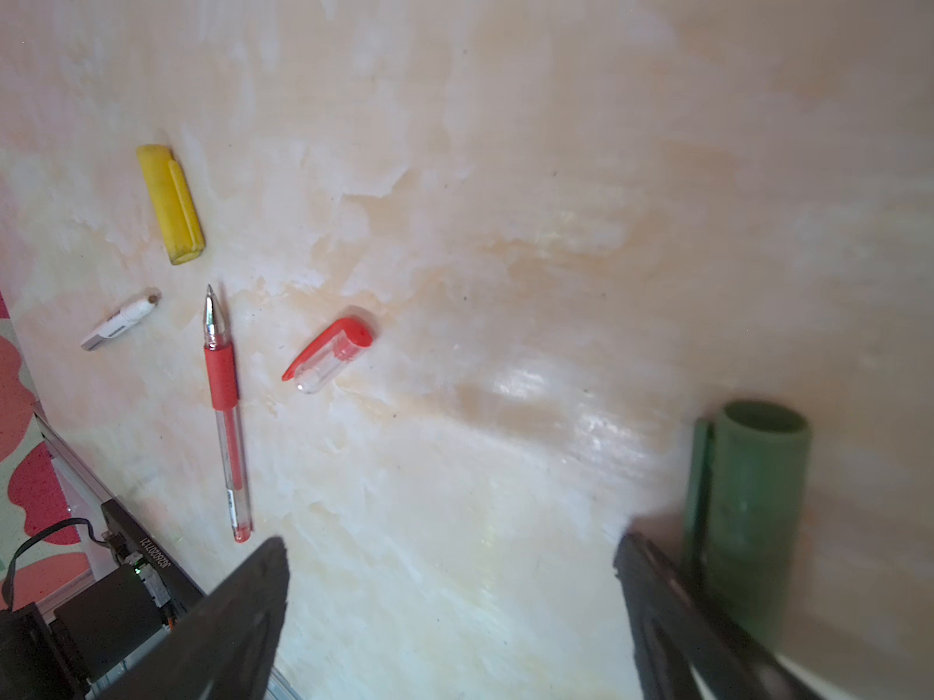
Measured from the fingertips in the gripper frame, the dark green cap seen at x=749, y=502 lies 53 mm to the right, 32 mm up and 12 mm back.
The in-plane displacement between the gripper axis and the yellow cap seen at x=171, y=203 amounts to 111 mm to the left and 63 mm up.
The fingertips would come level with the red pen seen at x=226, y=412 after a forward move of 84 mm.
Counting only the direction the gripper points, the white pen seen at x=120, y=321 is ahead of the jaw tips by 134 mm.
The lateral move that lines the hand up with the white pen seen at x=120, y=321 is 185 mm to the left.
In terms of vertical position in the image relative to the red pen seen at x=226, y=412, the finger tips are further down.
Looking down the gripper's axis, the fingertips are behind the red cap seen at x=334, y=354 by 49 mm.
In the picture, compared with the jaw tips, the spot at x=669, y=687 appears lower.
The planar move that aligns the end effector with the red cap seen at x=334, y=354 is 39 mm to the left and 26 mm up.
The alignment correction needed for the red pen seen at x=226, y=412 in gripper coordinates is 105 mm to the left and 22 mm down.
